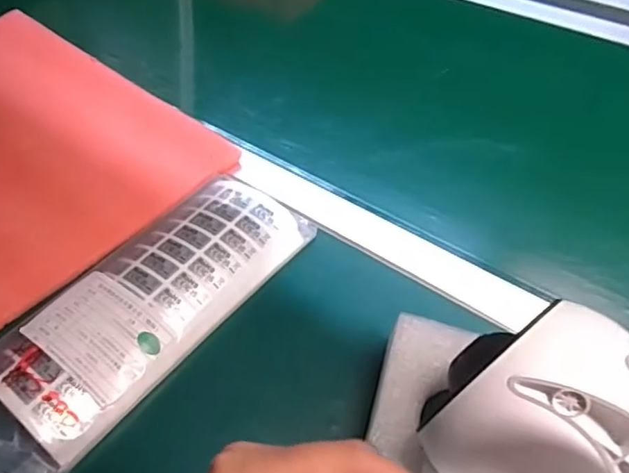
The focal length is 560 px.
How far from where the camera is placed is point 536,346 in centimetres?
28.9

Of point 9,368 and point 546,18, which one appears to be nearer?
point 9,368

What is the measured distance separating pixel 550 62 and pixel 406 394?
1.931 feet

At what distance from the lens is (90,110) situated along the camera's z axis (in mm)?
576

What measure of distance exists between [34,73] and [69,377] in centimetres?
40.4

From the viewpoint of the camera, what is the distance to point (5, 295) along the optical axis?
0.400 m

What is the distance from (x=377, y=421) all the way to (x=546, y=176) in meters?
0.590

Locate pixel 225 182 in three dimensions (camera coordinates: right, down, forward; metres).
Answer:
(-0.084, -0.048, 0.497)

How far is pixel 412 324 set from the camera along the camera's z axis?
395 millimetres

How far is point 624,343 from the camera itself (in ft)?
0.984

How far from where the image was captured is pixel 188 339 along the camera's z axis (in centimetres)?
39.6

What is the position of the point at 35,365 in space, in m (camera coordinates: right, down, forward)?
(-0.192, 0.089, 0.347)

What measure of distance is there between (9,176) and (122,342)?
0.229 meters

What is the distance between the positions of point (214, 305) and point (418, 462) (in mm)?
174

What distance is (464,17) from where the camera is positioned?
81.3 cm

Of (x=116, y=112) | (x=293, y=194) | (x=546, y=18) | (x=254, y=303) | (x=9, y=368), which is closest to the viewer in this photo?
(x=9, y=368)

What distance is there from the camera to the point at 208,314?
410 mm

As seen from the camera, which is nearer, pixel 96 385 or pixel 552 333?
pixel 552 333

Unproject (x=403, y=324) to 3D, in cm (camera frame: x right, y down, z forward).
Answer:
(5.5, 6.0, 39.4)

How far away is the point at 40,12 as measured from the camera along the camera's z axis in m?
1.147

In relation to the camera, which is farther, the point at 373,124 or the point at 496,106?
the point at 496,106

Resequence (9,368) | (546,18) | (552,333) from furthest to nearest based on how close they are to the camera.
(546,18), (9,368), (552,333)

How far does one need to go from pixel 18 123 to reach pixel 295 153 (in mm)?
291
